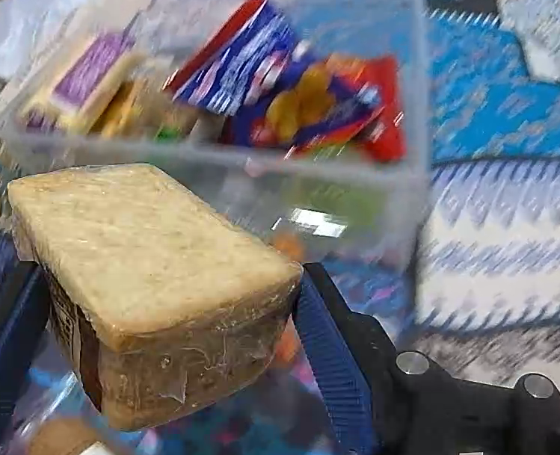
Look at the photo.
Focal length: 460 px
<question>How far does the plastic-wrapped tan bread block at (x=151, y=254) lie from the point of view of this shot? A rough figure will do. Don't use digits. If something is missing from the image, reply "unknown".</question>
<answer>Four inches</answer>
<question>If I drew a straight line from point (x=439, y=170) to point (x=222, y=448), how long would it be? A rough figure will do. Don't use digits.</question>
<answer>Eight inches</answer>
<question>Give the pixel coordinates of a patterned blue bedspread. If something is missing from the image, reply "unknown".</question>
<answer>(x=555, y=246)</answer>
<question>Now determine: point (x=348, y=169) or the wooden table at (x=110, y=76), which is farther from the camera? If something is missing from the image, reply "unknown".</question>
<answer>unknown</answer>
